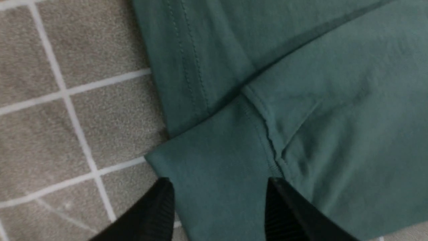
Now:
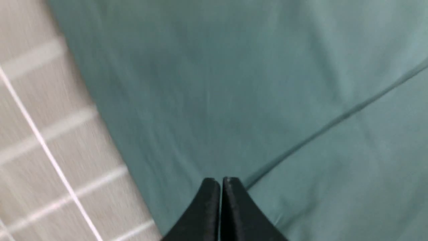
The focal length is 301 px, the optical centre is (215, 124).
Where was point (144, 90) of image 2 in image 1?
out of view
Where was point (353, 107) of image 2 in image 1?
out of view
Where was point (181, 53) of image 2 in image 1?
out of view
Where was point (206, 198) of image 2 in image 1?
on the gripper
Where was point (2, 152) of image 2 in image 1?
out of view
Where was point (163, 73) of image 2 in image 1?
out of view
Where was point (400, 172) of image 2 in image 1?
out of view
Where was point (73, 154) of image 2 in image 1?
out of view
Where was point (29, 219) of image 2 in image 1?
out of view
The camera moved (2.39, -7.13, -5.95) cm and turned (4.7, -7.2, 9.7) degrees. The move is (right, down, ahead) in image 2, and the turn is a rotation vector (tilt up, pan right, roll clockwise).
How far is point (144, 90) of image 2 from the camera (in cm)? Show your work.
Same point in image 1: out of view, so can't triangulate
Depth ≈ 19.0 cm
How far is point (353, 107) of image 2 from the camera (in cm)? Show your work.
Same point in image 1: out of view, so can't triangulate
Depth ≈ 20.8 cm
